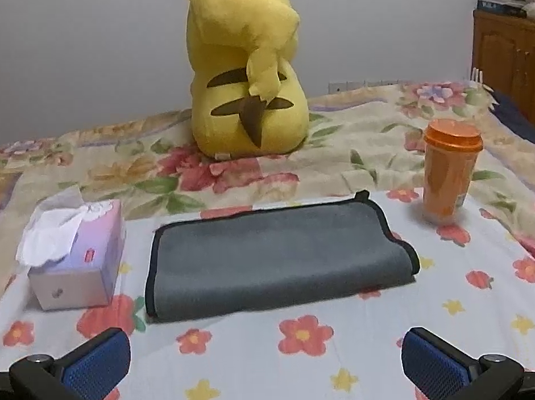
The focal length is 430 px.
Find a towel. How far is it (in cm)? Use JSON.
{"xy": [280, 264], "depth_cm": 47.6}
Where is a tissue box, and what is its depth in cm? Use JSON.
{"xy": [78, 258], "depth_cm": 42.9}
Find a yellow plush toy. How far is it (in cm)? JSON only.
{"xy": [248, 68], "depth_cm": 70.8}
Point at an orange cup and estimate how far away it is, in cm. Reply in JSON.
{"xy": [450, 173], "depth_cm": 51.2}
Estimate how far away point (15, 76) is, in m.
1.488
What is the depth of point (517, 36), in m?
1.442
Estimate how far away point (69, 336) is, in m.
0.407
